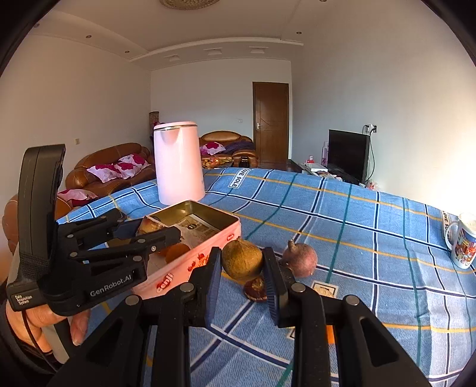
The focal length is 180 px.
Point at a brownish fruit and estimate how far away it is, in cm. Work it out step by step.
Pixel: (242, 260)
Edges: (222, 250), (261, 270)
Size in the image = sqrt((261 - 222)^2 + (270 - 250)^2) = 44 px
Physical size ≈ 2.6 cm
Distance = focal length * physical size / size in the image = 180 * 2.6 / 44 = 10.6 cm
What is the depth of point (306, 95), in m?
2.92
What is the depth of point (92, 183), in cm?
176.9
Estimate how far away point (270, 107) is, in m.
3.99
